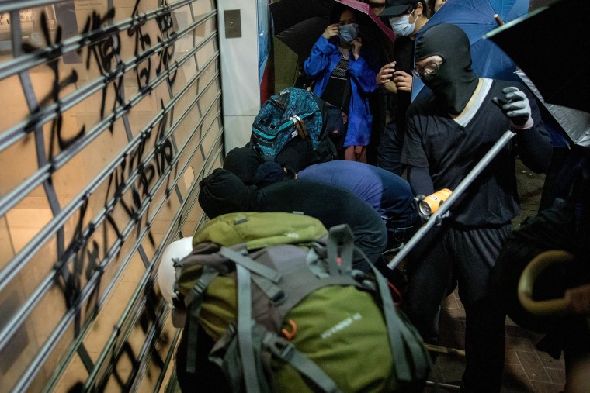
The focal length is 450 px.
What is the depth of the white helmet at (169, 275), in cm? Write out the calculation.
Edge pixels: (192, 236), (169, 305)
Actual size ≈ 39.4 cm
Size in the image = √((192 − 169)² + (305 − 236)²) = 73 px
Depth = focal length × actual size / size in the image = 450 × 39.4 / 73 = 242.9 cm
